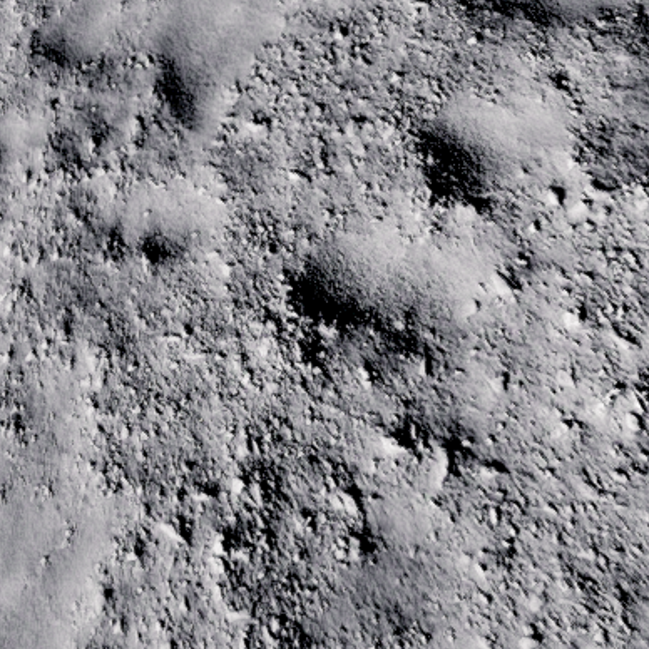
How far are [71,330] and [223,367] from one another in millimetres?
1302

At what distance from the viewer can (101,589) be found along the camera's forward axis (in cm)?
310

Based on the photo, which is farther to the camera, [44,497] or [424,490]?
[44,497]

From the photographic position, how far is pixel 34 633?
319 centimetres

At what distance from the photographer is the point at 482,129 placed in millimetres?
2906

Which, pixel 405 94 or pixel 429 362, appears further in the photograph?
pixel 405 94

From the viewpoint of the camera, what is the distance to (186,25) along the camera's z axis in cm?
426

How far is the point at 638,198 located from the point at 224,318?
235 centimetres

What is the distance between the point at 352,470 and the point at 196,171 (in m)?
2.32

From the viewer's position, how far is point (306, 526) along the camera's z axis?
2734 mm

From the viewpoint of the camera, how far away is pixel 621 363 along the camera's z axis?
2311mm

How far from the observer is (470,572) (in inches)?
93.1

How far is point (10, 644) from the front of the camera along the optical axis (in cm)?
323

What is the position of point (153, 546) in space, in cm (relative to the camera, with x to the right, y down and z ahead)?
(-90, 117, 305)

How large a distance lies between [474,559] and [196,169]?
296cm

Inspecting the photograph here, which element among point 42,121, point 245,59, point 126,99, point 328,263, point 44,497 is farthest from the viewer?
point 42,121

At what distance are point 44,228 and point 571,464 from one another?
3988 millimetres

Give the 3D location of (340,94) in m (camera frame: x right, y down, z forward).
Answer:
(0.11, -1.52, 3.41)

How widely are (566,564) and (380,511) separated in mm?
829

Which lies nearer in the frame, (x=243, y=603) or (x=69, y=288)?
(x=243, y=603)

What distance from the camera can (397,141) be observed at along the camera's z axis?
123 inches

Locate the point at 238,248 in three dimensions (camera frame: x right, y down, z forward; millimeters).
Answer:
(-531, -494, 3401)

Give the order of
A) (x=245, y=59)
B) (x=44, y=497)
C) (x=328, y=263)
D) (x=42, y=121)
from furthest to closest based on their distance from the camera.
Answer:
(x=42, y=121)
(x=245, y=59)
(x=44, y=497)
(x=328, y=263)
